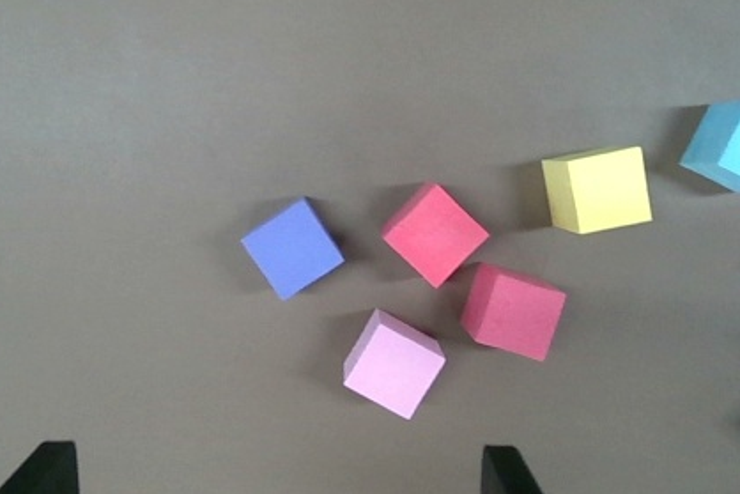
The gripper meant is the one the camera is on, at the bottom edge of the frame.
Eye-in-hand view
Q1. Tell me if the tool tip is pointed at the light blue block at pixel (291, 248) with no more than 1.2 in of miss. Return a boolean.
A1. True

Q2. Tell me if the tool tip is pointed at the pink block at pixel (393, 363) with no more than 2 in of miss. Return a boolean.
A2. False

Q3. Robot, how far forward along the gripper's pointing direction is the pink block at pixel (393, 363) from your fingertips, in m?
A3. 0.394

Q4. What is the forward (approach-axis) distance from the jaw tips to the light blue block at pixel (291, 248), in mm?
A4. 388

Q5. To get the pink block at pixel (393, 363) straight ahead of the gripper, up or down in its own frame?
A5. down

